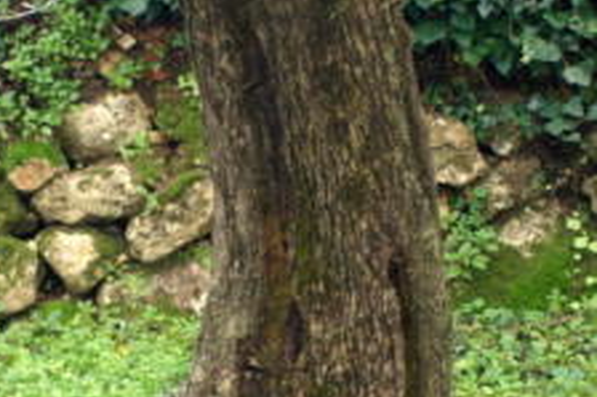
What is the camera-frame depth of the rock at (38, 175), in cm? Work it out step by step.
Opposite edges: (14, 189), (49, 160)
Physical span parallel to the image plane ≈ 16.1 cm
Span in pixels = √((49 - 14)² + (189 - 160)²) = 45 px
Focal length ≈ 3040 px
Distance = focal length · physical span / span in pixels = 3040 · 16.1 / 45 = 1087.6 cm
